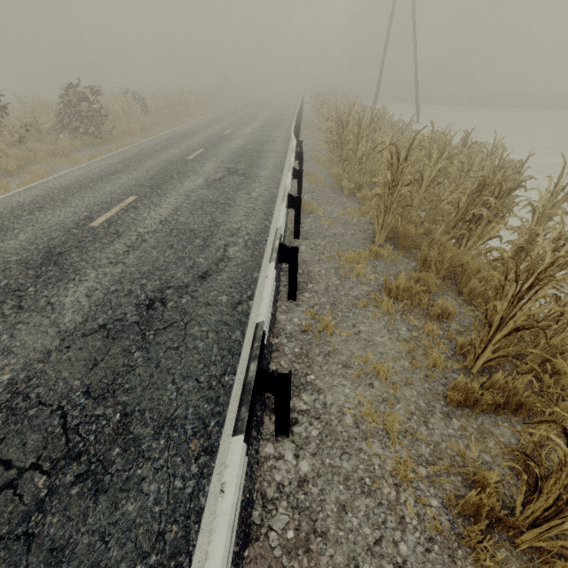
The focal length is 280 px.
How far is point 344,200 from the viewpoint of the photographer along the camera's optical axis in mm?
7922

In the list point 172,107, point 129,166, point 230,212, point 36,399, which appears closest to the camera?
point 36,399

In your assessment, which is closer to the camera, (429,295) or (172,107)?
(429,295)

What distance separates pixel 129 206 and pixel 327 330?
220 inches

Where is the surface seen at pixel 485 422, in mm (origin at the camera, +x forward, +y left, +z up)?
(2824, -2008, -1372)

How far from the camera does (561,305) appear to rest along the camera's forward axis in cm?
387

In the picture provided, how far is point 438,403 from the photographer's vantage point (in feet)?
9.78

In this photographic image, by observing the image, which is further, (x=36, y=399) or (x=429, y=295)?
(x=429, y=295)

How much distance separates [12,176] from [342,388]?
12.5m

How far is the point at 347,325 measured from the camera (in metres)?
3.91

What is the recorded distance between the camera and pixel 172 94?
23.4m

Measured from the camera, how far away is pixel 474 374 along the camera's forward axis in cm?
327

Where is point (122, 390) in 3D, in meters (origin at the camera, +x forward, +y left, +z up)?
(2.80, 1.60, -1.06)

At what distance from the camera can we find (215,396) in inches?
111

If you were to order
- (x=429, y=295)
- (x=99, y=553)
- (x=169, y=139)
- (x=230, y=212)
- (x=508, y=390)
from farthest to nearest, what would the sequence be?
1. (x=169, y=139)
2. (x=230, y=212)
3. (x=429, y=295)
4. (x=508, y=390)
5. (x=99, y=553)

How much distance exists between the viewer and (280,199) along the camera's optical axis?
7465 millimetres

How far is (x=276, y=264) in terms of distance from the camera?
352 cm

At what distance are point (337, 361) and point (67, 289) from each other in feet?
12.6

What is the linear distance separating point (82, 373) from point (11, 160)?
11242 mm

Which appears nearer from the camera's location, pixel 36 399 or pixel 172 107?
pixel 36 399

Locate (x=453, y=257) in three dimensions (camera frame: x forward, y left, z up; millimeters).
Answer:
(4609, -2758, 425)
